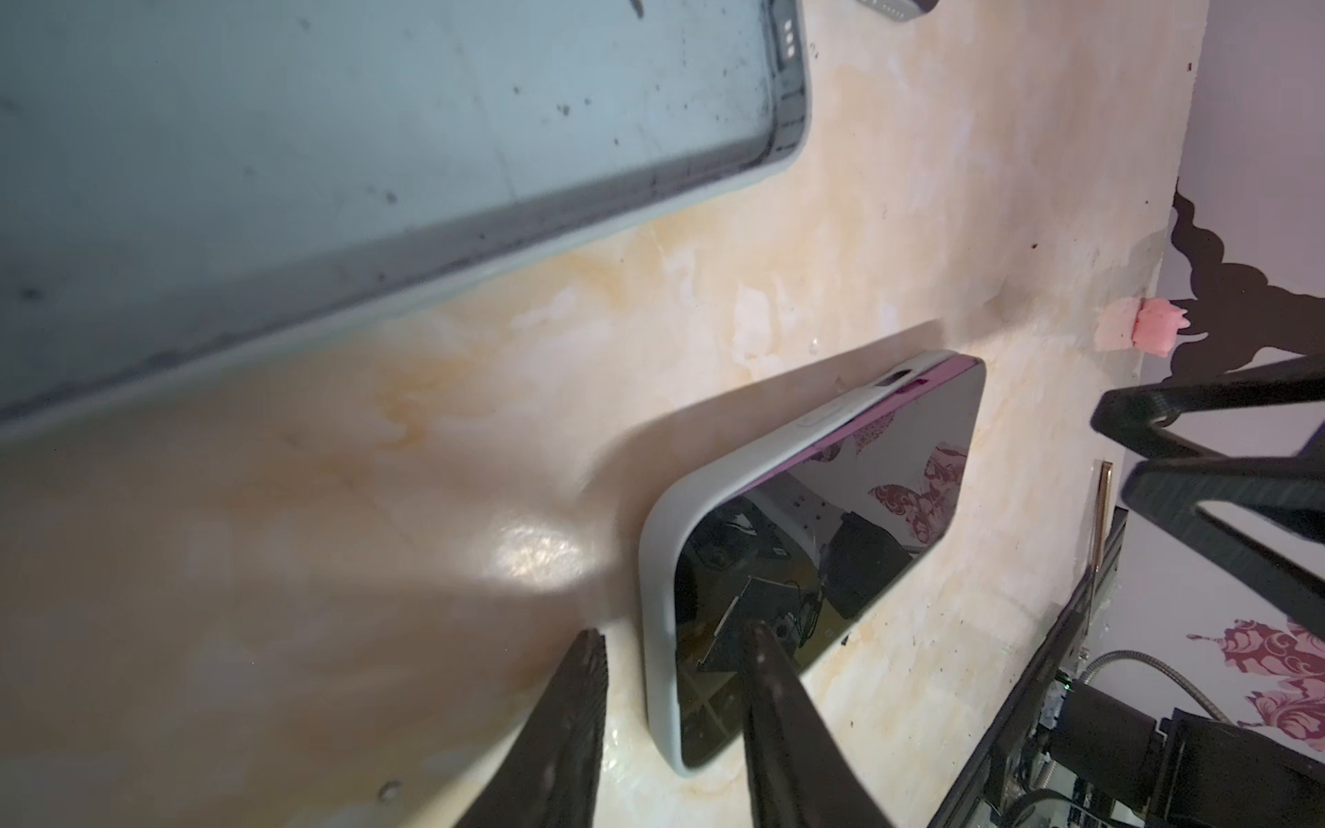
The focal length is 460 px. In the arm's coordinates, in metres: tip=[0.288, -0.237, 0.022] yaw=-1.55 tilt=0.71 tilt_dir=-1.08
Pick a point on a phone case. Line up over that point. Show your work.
Phone case: at (656, 573)
Going straight down, the gripper lands at: (656, 652)
Gap right in the picture ≈ 0.000 m
Gap up in the picture ≈ 0.017 m
Picture right, in the arm's axes = (cos(yaw), sin(yaw)) = (cos(-1.55), sin(-1.55)) = (0.021, -1.000)
Picture up, in the arm's axes = (-sin(yaw), cos(yaw)) = (1.000, 0.021)
Move = gap right · picture right + gap up · picture up = 0.000 · (0.021, -1.000) + 0.017 · (1.000, 0.021) = (0.017, 0.000) m
Target = tip + move = (0.288, -0.237) + (0.017, 0.000) = (0.305, -0.237) m
Distance to move = √(0.017² + 0.000²) = 0.017 m
Lined up already (within 0.02 m)? 0.017 < 0.02, so yes
